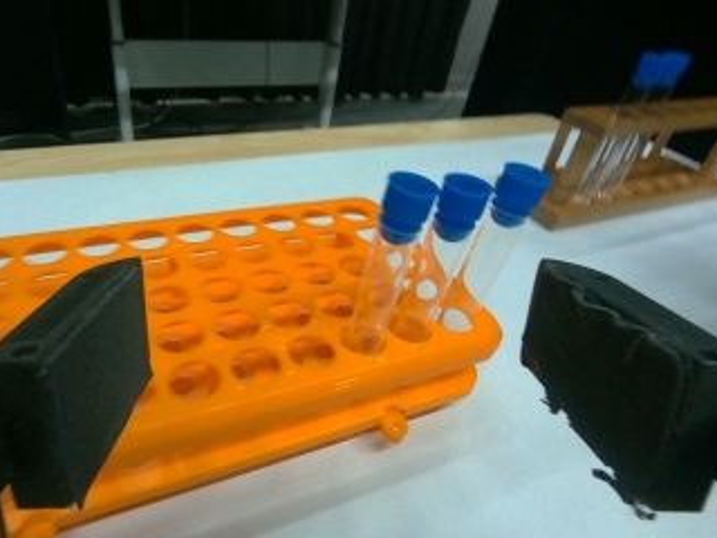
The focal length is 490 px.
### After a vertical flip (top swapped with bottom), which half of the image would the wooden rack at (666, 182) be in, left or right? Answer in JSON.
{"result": "right"}

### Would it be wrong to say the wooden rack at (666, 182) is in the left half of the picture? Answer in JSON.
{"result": "yes"}

